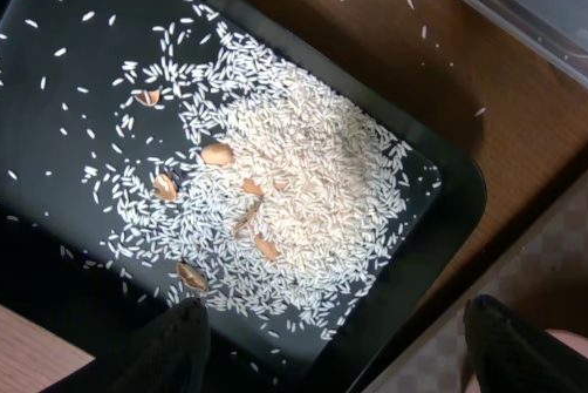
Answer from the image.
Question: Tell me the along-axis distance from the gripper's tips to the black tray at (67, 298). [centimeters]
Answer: Approx. 8.4 cm.

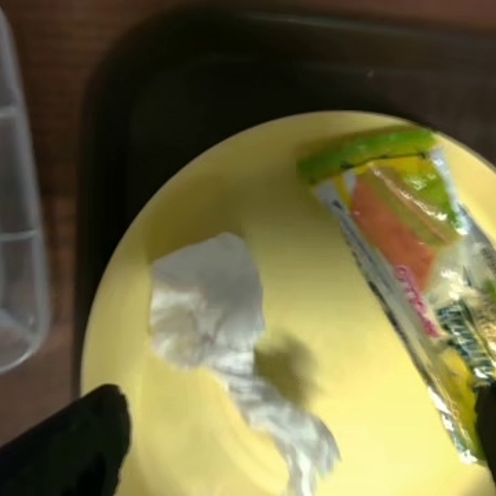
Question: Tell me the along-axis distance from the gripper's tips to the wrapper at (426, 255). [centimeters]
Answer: Approx. 8.7 cm.

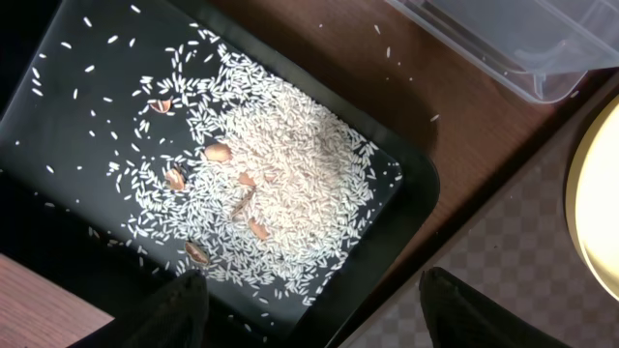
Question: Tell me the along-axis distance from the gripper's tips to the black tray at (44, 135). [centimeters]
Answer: Approx. 12.9 cm.

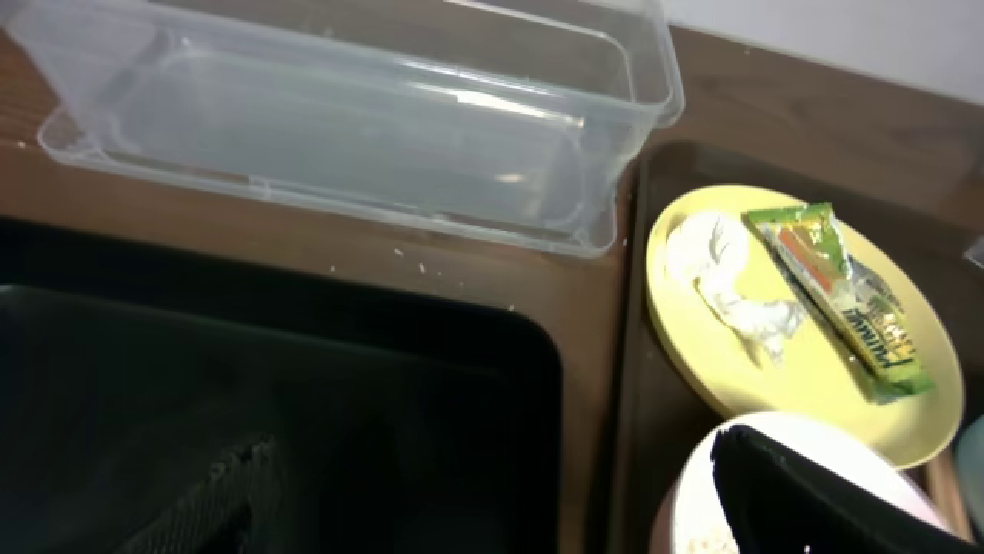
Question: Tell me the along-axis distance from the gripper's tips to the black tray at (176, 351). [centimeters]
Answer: Approx. 11.2 cm.

